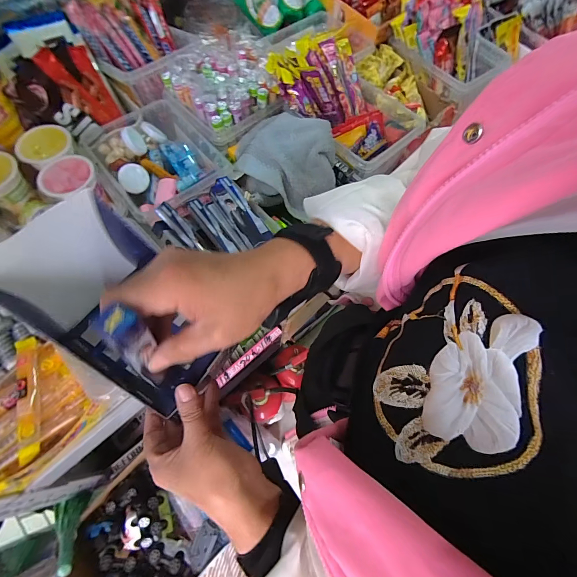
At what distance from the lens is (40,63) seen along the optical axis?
0.433 meters

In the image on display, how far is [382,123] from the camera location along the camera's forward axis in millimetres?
585

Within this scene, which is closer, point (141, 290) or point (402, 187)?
point (141, 290)

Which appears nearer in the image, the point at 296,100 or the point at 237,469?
the point at 237,469

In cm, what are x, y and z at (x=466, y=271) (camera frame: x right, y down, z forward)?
(11.2, -1.1, 19.9)

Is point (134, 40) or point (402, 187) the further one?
point (134, 40)

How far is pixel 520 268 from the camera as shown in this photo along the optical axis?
0.174 meters

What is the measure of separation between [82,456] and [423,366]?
0.491 meters

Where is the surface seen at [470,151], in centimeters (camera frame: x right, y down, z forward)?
(10.2, -7.7, 17.8)

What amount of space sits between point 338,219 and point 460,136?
9.8 centimetres

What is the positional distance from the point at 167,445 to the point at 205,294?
18.1cm

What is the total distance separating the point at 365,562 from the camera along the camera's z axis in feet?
0.467

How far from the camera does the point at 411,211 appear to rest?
0.210m

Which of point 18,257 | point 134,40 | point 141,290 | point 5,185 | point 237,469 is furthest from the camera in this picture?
point 134,40

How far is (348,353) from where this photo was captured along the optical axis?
33.2cm

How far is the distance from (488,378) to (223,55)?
61.5cm

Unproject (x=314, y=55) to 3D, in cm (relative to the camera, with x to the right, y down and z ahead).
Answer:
(4.3, -38.3, 52.1)

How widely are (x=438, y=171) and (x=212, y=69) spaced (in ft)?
1.644

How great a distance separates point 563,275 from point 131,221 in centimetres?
45.5

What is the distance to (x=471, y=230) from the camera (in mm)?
162

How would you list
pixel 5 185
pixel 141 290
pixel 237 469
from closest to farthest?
pixel 141 290
pixel 237 469
pixel 5 185

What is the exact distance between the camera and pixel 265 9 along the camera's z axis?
60.8 centimetres

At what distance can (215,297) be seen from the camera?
0.651ft
